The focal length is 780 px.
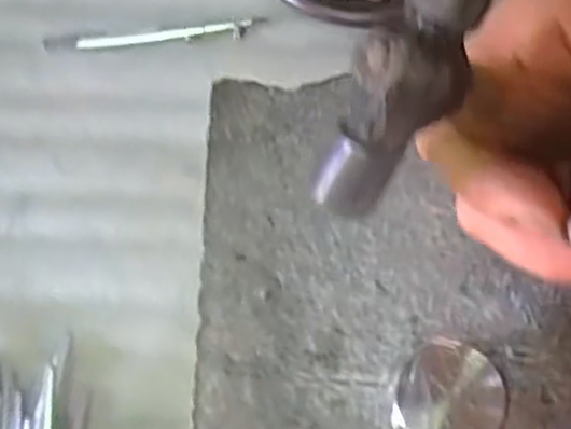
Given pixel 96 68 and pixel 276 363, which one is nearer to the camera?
pixel 276 363

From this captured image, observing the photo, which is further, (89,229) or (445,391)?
(89,229)

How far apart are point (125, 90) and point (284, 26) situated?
8.2cm

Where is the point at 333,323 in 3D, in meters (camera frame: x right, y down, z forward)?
(0.016, 0.037, 0.267)

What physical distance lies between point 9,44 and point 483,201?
0.28 m

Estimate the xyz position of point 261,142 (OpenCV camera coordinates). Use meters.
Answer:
(-0.009, -0.027, 0.296)

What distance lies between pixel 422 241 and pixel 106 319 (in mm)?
138

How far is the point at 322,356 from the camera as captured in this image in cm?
26.3

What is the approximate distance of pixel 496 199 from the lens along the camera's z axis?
0.19 m

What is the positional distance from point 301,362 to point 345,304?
0.03 metres

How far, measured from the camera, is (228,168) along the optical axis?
0.29 m

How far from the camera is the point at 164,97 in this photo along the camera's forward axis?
1.213ft

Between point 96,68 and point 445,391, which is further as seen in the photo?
point 96,68

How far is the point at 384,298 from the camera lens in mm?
270

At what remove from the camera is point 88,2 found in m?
0.39

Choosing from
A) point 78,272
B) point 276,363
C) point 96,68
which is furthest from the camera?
point 96,68

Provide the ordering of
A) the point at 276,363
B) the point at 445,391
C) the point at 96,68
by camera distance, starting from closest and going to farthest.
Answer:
1. the point at 445,391
2. the point at 276,363
3. the point at 96,68

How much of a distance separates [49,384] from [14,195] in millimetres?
92

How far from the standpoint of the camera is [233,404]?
25.8cm

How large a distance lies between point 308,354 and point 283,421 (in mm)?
24

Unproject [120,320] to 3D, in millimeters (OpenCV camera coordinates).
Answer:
(-69, 45, 327)

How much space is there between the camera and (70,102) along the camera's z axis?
1.217 feet

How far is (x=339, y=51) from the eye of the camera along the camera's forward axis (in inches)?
14.22
